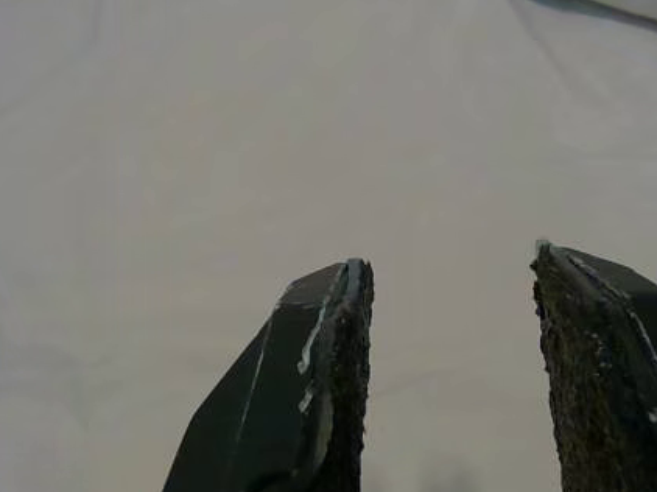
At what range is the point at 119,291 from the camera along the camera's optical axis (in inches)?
14.11

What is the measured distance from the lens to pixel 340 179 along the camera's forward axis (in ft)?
1.23

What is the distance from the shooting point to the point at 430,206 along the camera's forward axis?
347mm

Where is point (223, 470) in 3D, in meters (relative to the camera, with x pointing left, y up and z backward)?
(0.010, -0.022, -0.063)

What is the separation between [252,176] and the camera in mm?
392

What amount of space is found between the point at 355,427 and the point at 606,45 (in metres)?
0.39

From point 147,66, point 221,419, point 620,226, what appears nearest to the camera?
point 221,419

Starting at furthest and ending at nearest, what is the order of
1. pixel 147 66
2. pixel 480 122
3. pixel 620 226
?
1. pixel 147 66
2. pixel 480 122
3. pixel 620 226

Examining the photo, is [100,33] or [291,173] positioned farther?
[100,33]

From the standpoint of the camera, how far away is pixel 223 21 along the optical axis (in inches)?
20.17

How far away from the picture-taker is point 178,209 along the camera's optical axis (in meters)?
0.39

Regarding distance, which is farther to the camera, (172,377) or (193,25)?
(193,25)

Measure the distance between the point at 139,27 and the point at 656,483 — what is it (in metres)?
0.55

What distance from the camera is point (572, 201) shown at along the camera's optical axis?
1.073 ft

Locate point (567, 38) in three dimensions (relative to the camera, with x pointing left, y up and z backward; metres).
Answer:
(-0.160, 0.139, -0.407)

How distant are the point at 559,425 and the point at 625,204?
0.26m

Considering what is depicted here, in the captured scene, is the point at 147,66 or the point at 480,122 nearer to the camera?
the point at 480,122

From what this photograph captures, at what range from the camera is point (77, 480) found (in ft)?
0.98

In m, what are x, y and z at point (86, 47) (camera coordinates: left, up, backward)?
(0.197, 0.162, -0.532)

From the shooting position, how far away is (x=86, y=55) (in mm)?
522

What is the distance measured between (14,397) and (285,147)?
0.20m

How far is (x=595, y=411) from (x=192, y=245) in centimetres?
31.3

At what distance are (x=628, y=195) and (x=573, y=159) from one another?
3.8 cm
